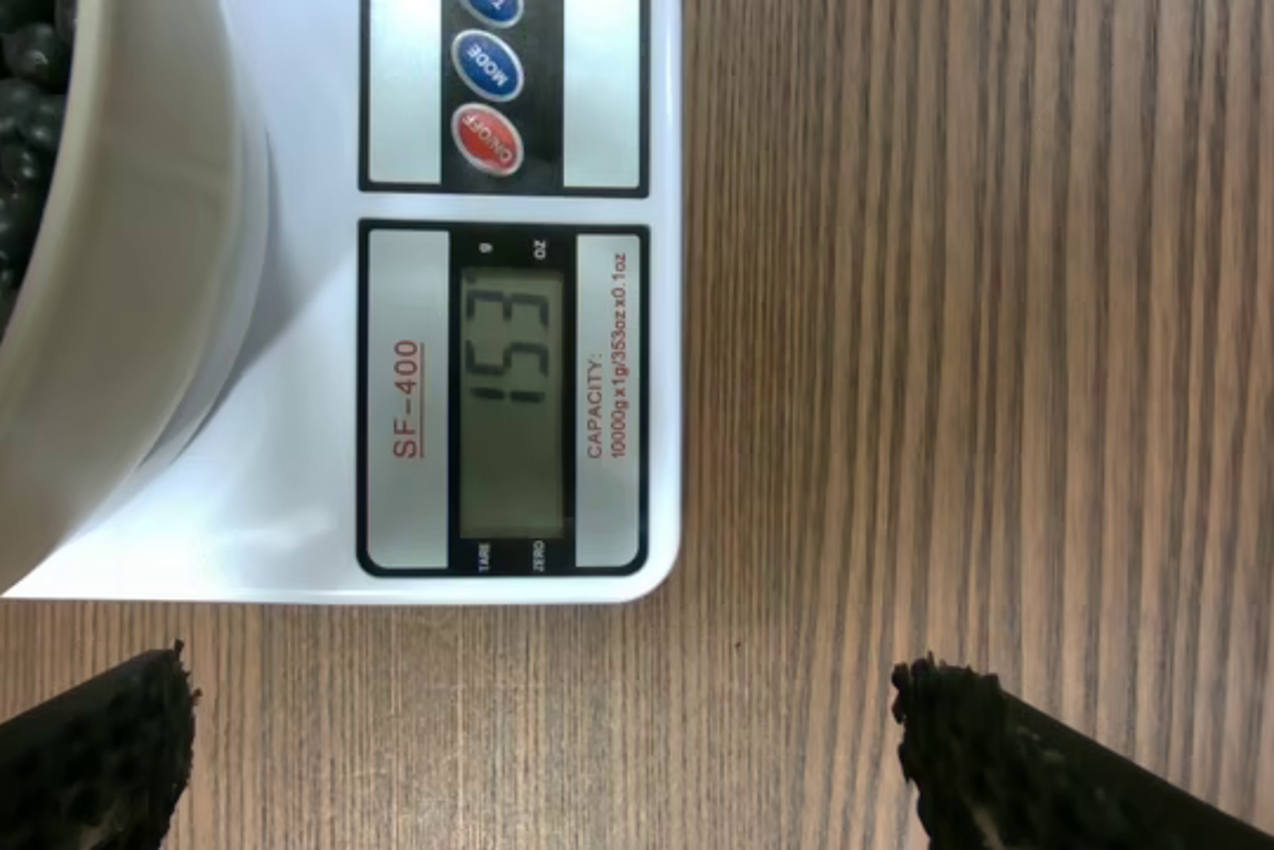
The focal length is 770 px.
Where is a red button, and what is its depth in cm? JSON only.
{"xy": [487, 140], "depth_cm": 14.8}
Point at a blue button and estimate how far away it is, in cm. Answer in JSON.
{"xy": [487, 67], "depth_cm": 14.8}
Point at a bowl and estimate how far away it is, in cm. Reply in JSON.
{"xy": [10, 494], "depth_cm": 8.4}
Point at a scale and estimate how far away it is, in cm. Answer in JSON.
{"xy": [430, 459], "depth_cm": 14.6}
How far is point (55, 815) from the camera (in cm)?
7.2
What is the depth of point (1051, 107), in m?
0.163
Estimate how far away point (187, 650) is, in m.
0.170
